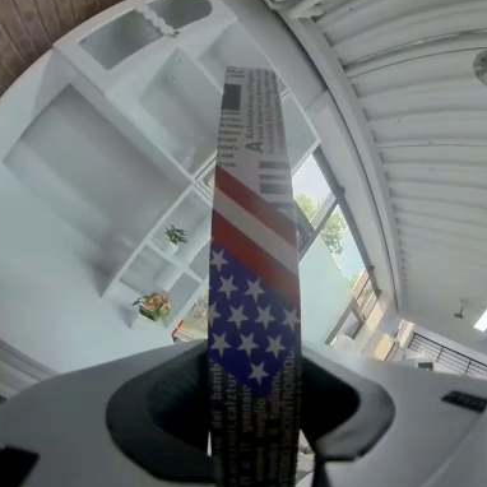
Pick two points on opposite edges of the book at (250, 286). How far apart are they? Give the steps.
True span ≈ 4.2 cm
Endpoints: (209, 286), (298, 286)
Span in pixels = 298 − 209 = 89 px
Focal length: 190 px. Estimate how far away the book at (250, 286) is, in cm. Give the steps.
Depth = focal length × true span / span in pixels = 190 × 4.2 / 89 = 9.0 cm
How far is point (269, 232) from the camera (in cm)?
9.5
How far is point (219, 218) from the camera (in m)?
0.096
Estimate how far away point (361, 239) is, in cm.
262.8
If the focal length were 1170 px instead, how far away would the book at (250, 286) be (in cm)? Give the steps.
Depth = focal length × true span / span in pixels = 1170 × 4.2 / 89 = 55.2 cm
